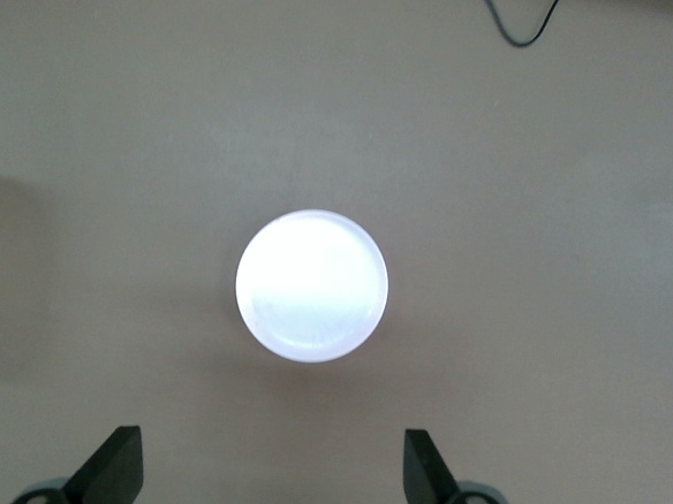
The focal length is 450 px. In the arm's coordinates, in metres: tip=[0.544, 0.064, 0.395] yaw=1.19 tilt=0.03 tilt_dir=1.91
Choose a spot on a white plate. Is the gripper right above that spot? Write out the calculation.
White plate: pixel (310, 284)
Spot straight below the gripper: (287, 296)
Gap right in the image ≈ 0.028 m
Gap up in the image ≈ 0.013 m
Image right, in the arm's axes = (cos(yaw), sin(yaw)) = (cos(1.19), sin(1.19)) = (0.372, 0.928)
Image up, in the arm's axes = (-sin(yaw), cos(yaw)) = (-0.928, 0.372)
Move = gap right * image right + gap up * image up = 0.028 * (0.372, 0.928) + 0.013 * (-0.928, 0.372) = (-0.002, 0.031) m
Goal = tip + move = (0.544, 0.064) + (-0.002, 0.031) = (0.542, 0.095) m
Distance to move = sqrt((-0.002)^2 + 0.031^2) = 0.031 m
Lined up (within 0.02 m)? 0.031 >= 0.02, so no
